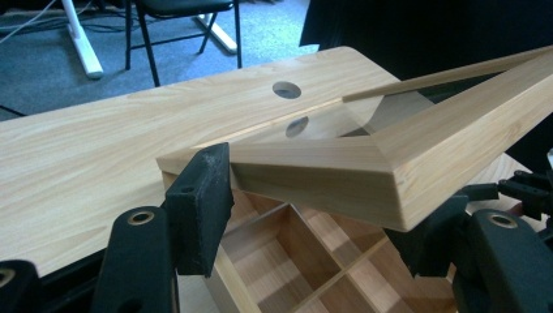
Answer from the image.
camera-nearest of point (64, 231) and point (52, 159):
Point (64, 231)
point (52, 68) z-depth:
1.302 meters
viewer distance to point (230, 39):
1.669 meters
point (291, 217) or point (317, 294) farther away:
Point (291, 217)
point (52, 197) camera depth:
0.285 meters
